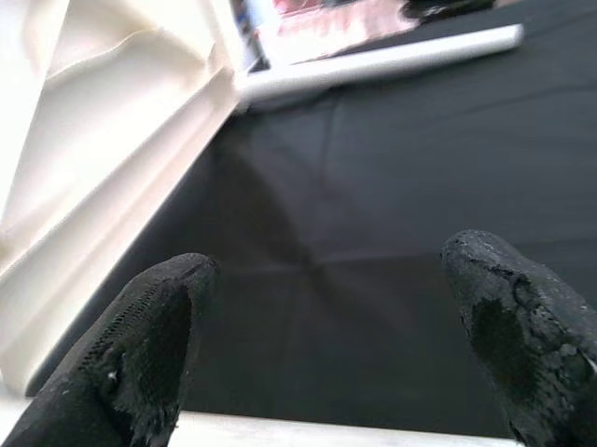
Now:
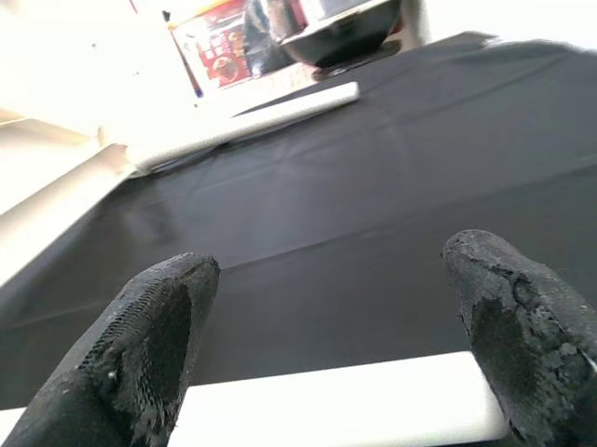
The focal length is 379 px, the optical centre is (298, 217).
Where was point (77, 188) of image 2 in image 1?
[183, 132]
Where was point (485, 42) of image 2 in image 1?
out of view
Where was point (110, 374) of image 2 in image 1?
on the gripper
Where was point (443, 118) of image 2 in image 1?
out of view
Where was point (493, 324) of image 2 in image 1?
on the gripper
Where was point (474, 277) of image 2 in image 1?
on the gripper
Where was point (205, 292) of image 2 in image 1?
on the gripper
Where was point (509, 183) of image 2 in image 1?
out of view
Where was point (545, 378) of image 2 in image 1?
on the gripper
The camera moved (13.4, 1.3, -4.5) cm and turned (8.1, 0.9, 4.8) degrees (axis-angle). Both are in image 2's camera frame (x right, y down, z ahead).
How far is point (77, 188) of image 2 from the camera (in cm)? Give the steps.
In image 1: (183, 132)
Lens distortion: small
Without the rotation = (183, 132) rotated by (-8.1, -0.9, -4.8) degrees = (174, 196)
Parallax in x = 174 − 77 = 97 px
Pixels from centre = 174 − 298 = -124 px
Depth = (focal length × move right − pixels from centre × move ahead) ÷ parallax = (379 × 13.4 − (-124) × (-4.5)) ÷ 97 = (5078.6 − 558) ÷ 97 = 4520.6 ÷ 97 = 46.6 cm
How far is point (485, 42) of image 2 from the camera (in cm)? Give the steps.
In image 1: out of view, so can't triangulate
Depth ≈ 48.1 cm
